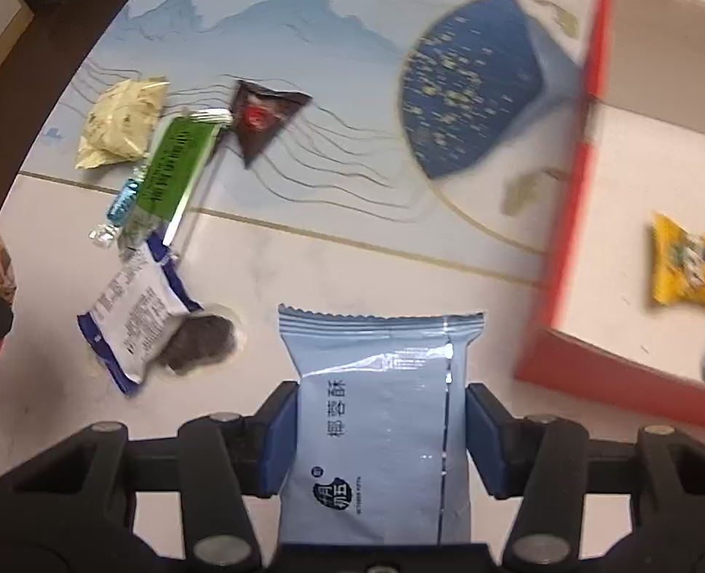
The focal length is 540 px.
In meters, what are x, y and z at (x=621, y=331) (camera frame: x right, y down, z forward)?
(0.154, 0.027, 0.285)

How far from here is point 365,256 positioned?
329mm

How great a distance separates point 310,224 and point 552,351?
0.603 feet

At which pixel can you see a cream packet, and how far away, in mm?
[120, 123], 353 mm

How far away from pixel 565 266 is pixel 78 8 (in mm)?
2122

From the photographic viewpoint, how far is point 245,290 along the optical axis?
336 mm

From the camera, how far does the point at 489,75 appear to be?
0.360m

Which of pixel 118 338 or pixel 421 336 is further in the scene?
pixel 118 338

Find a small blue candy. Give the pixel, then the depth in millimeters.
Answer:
(120, 203), 363 millimeters

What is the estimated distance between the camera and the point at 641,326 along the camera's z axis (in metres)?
0.283

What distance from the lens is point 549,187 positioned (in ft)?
1.063

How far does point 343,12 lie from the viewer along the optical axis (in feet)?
1.329

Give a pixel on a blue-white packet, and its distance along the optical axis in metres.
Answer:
[141,311], 0.308 metres

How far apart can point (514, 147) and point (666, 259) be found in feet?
0.409

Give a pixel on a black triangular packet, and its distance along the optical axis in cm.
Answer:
(266, 119), 35.0 cm

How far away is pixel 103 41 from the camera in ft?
1.483

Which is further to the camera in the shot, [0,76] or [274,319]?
[0,76]

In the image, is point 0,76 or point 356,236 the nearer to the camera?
point 356,236

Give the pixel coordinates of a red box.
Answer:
[563,239]

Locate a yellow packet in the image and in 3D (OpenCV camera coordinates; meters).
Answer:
[686,261], at (0.190, -0.013, 0.266)

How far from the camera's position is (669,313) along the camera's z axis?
282 mm

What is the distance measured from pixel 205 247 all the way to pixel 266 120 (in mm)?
94

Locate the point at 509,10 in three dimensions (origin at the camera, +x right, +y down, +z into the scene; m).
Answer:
(0.123, -0.220, 0.379)
